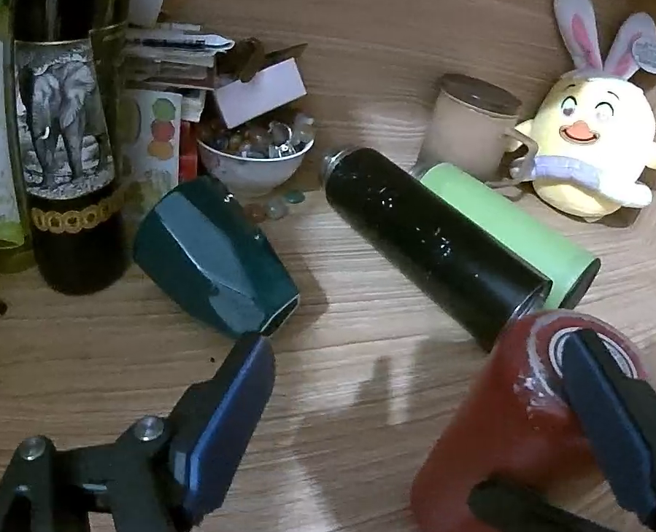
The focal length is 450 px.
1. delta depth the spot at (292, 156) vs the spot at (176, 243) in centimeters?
12.1 centimeters.
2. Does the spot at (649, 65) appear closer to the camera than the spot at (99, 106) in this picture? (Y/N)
N.
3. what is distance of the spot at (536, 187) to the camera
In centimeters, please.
48.1 centimeters.
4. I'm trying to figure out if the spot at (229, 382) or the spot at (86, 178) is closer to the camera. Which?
The spot at (229, 382).
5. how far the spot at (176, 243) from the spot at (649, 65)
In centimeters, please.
54.5 centimeters.
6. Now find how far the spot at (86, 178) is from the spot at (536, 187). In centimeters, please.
46.3 centimeters.
